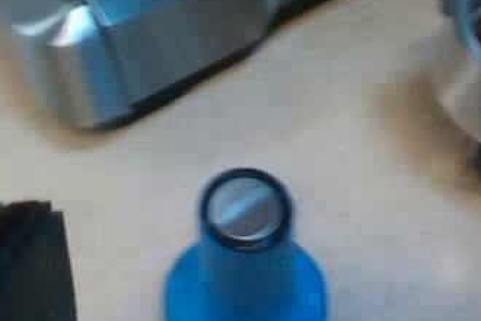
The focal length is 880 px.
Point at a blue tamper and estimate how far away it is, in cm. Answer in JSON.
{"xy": [244, 291], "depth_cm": 23.3}
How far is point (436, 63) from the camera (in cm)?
29.0
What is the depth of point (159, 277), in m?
0.28
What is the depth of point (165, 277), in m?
0.28
